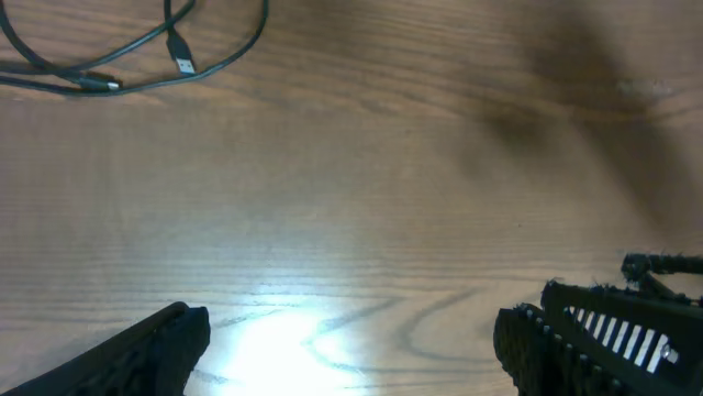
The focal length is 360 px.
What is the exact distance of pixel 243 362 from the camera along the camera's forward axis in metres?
0.320

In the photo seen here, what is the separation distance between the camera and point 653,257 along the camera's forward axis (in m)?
0.237

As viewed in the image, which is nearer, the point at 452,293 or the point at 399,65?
the point at 399,65

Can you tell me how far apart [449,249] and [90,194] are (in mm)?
325

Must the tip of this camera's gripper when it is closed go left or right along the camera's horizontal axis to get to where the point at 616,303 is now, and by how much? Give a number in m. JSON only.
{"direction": "right", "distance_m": 0.120}

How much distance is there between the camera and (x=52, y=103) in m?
0.276

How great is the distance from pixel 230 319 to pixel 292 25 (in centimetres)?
26.7

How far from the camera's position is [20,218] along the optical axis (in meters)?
0.274

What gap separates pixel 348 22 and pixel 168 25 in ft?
0.506

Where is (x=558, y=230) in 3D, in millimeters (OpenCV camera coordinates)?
(229, 36, 397)

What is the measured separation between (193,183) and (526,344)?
285mm

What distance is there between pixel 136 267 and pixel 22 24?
0.204 meters

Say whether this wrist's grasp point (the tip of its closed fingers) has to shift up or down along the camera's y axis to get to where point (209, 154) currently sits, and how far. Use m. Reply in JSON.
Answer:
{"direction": "up", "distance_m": 0.071}

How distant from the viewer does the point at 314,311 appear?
33.4 cm

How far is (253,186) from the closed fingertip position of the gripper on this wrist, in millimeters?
241

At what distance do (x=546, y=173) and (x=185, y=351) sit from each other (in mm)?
398

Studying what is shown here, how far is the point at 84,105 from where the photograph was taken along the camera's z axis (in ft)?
0.921

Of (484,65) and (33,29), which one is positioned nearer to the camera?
(33,29)

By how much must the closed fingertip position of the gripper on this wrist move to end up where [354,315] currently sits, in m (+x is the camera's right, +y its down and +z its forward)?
(0.001, 0.079, 0.249)

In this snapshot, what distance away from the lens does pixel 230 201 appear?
1.021 ft

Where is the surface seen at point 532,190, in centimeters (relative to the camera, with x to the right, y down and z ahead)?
(19.4, -0.8, 38.7)

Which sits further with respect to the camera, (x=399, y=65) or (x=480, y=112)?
(x=480, y=112)

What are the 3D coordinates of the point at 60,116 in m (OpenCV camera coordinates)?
(-0.230, -0.064, 0.277)

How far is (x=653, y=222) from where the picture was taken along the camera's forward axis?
0.431 meters

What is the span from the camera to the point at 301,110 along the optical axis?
323 mm
